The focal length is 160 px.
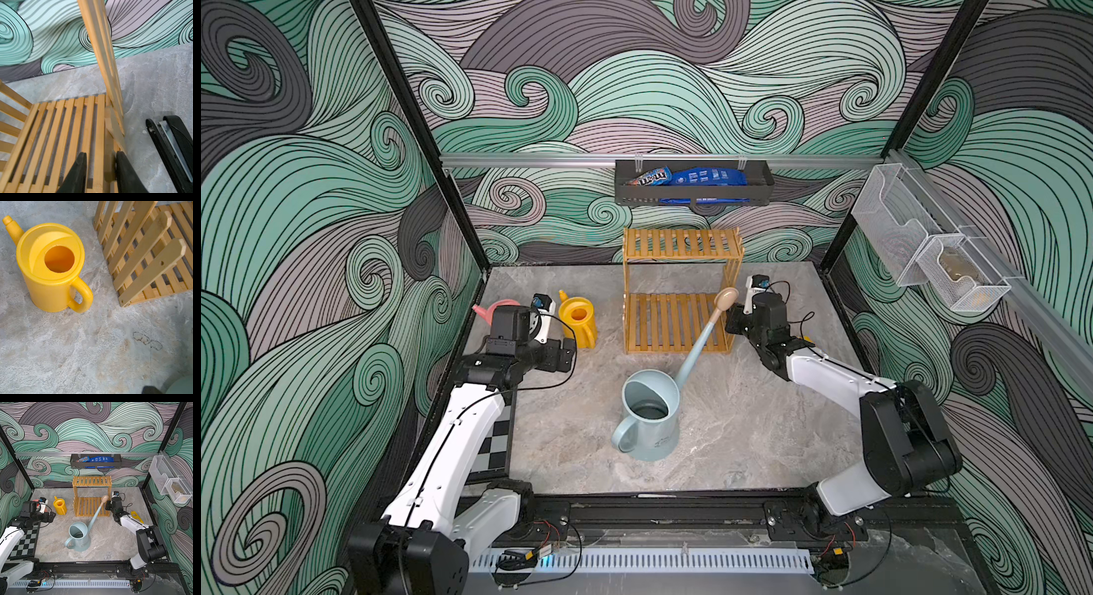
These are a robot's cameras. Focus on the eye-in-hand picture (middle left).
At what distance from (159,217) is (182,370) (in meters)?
0.26

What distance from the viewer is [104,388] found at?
274 millimetres

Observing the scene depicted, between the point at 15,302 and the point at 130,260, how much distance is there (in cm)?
22.2

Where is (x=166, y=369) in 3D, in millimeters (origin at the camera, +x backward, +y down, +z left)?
(-313, 125, -125)

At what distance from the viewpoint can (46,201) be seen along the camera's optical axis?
39.0 centimetres

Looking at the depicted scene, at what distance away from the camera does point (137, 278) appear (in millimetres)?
266

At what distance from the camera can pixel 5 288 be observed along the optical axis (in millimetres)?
290

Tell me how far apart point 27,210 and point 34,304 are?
231mm

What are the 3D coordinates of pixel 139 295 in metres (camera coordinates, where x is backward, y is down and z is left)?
(-0.332, -0.002, -0.081)

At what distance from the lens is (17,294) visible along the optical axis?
0.957 ft

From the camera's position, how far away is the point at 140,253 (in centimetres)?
24.9

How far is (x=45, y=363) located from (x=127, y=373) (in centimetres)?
14.8

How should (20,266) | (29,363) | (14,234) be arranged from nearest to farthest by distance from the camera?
(20,266) → (14,234) → (29,363)

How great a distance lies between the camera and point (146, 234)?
23.0 cm

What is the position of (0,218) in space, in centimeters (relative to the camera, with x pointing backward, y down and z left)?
(-34.4, -17.7, 22.8)

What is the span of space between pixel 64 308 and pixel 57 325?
0.109ft

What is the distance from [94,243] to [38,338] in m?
0.24

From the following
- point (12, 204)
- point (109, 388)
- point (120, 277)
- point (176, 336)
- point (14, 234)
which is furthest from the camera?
point (12, 204)

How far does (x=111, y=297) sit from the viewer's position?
0.34 metres

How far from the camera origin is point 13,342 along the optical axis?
259mm

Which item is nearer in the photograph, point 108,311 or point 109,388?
point 109,388

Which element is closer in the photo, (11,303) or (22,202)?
(11,303)
